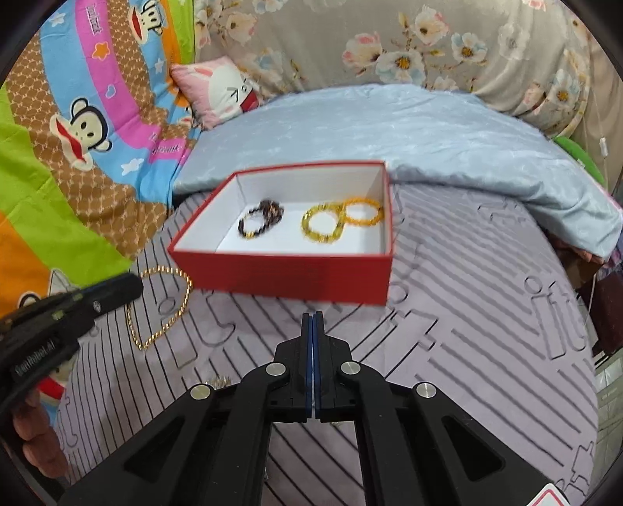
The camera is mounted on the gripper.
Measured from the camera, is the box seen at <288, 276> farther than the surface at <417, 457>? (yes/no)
yes
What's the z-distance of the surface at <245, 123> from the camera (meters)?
0.704 m
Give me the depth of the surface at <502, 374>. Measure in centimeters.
14.4 cm
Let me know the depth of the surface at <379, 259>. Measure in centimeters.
17.5 cm
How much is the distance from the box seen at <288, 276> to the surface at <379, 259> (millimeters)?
81 mm
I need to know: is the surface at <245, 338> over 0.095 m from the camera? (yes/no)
yes
